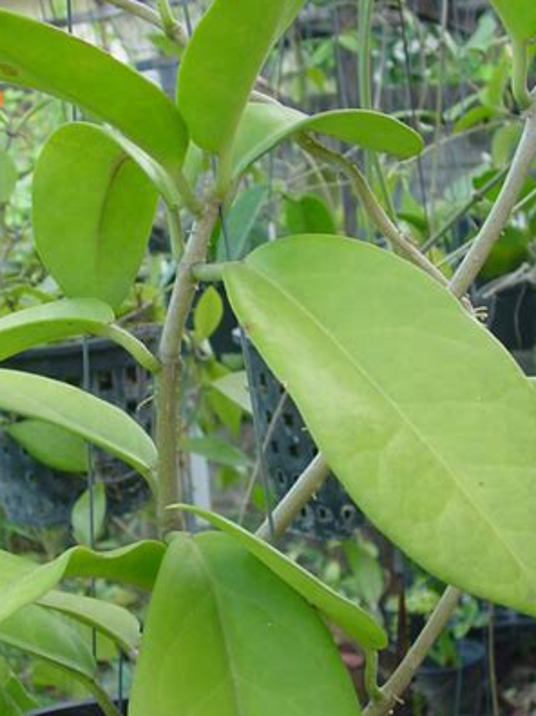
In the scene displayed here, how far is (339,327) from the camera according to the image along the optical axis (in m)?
0.46

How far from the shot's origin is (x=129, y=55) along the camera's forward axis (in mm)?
1930

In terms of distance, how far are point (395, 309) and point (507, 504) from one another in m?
0.09

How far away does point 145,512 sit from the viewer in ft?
5.00

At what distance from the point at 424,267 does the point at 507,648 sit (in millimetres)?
1830

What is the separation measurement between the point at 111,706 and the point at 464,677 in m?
1.65

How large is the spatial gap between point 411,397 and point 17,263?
1.05m

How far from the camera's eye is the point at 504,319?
61.5 inches

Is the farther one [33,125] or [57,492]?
[33,125]

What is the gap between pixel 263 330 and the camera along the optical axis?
45 cm

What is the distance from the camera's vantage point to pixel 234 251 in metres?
1.12

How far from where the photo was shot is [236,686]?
1.54 feet

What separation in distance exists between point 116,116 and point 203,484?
1850 millimetres

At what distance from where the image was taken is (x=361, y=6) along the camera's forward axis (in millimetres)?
731

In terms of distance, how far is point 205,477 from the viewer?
2281mm

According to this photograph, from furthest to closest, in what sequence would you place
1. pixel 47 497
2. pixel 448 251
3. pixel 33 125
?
1. pixel 33 125
2. pixel 448 251
3. pixel 47 497

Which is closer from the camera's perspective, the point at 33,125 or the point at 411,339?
the point at 411,339

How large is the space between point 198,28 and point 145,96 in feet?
0.13

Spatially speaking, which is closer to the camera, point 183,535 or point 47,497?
point 183,535

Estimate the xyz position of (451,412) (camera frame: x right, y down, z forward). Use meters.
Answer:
(0.06, 0.02, 0.43)

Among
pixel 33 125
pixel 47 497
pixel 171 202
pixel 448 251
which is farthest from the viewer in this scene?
pixel 33 125

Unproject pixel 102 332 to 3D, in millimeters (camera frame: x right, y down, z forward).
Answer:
(-74, -11, 534)

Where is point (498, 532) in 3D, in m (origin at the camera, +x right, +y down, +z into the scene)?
(0.08, 0.06, 0.39)
